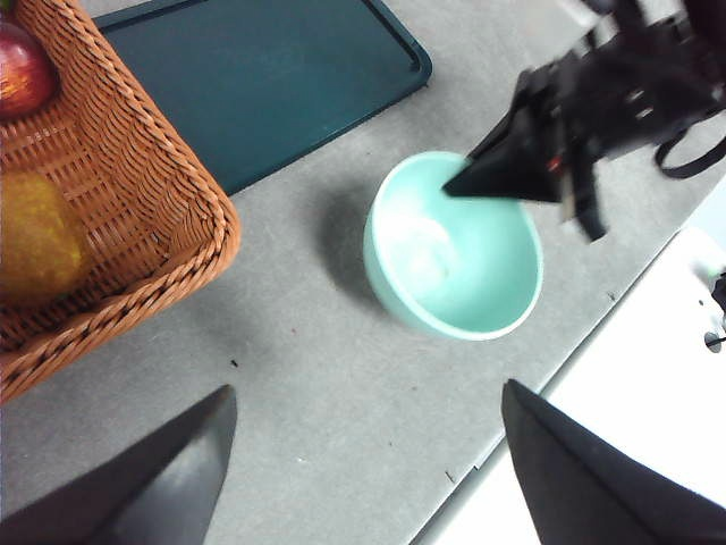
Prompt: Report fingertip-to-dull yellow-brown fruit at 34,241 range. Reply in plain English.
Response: 226 millimetres from the fingertips.

